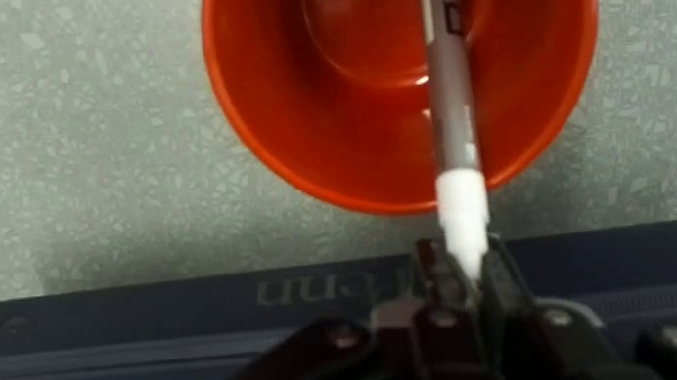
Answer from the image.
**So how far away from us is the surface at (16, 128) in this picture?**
26.9 centimetres

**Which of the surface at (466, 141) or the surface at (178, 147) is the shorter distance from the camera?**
the surface at (466, 141)

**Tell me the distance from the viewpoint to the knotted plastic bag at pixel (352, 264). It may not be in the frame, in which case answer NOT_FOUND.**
NOT_FOUND

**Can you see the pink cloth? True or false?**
false

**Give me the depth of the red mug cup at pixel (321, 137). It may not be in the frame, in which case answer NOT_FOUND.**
20.8 centimetres

